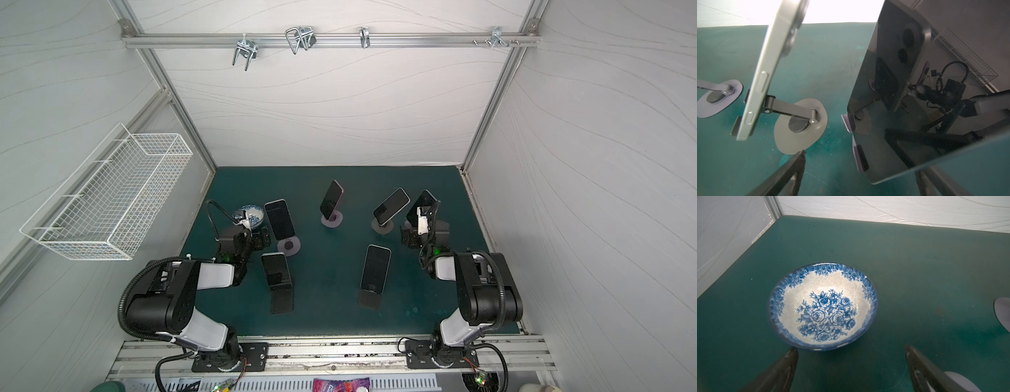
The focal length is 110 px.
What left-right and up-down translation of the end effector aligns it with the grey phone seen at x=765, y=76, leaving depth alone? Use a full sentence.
Aligning the claw with the grey phone seen at x=765, y=76 in the tool frame takes 5.8 centimeters to the left and 6.7 centimeters up.
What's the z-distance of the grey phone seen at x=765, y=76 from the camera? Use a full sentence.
The depth of the grey phone seen at x=765, y=76 is 6.8 centimeters.
